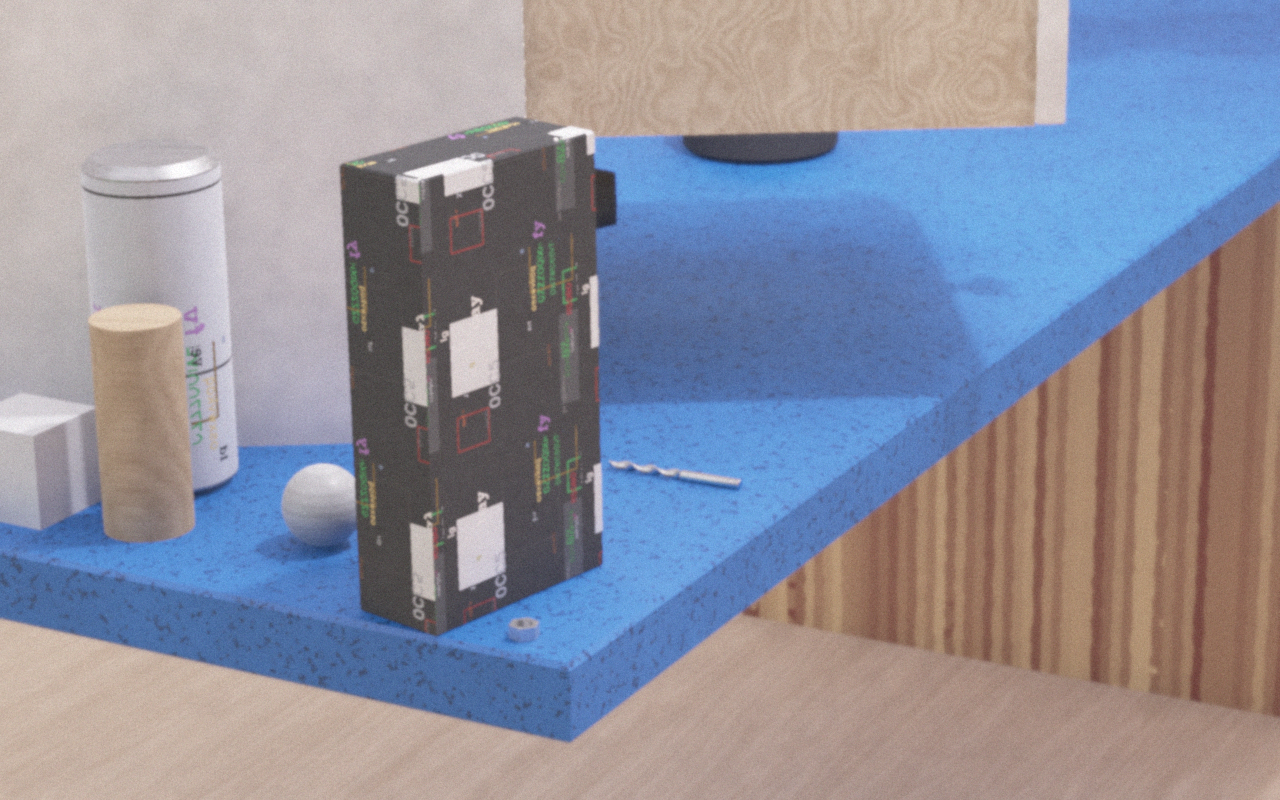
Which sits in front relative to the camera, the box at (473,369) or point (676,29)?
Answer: box at (473,369)
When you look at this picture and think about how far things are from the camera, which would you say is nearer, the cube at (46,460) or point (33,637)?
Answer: cube at (46,460)
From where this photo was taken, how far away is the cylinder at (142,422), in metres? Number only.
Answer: 1.16
